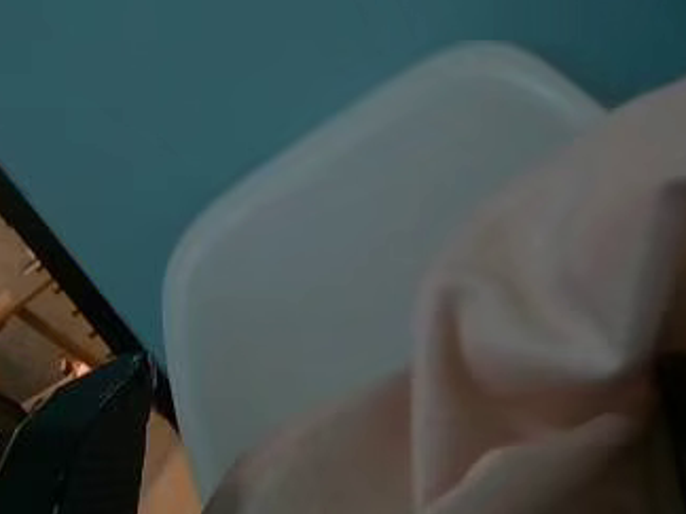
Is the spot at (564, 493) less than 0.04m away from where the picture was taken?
No
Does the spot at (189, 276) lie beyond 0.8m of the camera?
No
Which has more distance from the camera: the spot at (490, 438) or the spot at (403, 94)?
The spot at (403, 94)
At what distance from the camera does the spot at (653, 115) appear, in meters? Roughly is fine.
Approximately 0.10m
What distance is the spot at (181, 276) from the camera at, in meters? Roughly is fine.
Approximately 0.49m
